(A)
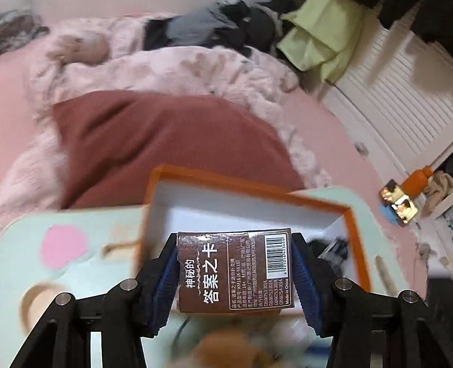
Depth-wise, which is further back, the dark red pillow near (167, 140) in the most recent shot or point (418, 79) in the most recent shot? Looks like point (418, 79) in the most recent shot.
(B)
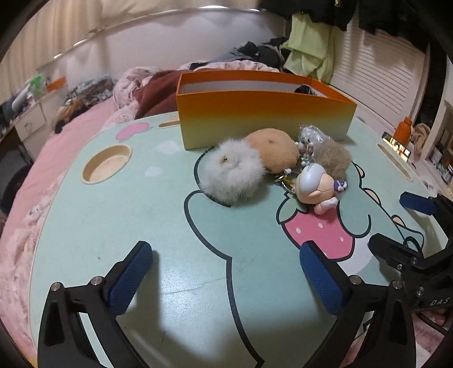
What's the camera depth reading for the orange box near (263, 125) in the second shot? Around 18.2 centimetres.
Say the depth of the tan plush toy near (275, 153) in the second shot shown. The camera is 14.6 centimetres from the tan plush toy near (275, 153) in the second shot shown.
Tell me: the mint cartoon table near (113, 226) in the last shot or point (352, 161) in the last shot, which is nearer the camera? Closer: the mint cartoon table near (113, 226) in the last shot
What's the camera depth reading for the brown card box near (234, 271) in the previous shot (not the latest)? Approximately 10.1 centimetres.
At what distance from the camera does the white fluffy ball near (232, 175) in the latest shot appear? About 13.0 centimetres from the camera.
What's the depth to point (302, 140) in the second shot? About 16.2 centimetres.
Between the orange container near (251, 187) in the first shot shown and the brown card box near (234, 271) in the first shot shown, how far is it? Just about 16.7 centimetres.
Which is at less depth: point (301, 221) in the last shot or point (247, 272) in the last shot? Point (247, 272) in the last shot sits closer.
